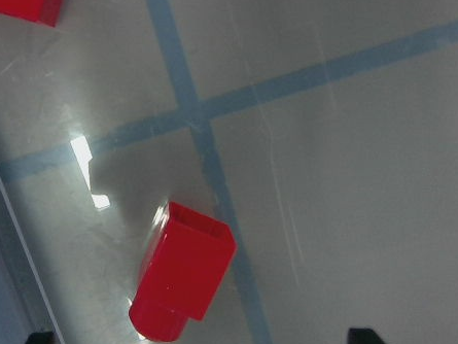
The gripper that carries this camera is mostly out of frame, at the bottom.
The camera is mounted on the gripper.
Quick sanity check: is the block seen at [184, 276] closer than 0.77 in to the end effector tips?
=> No.
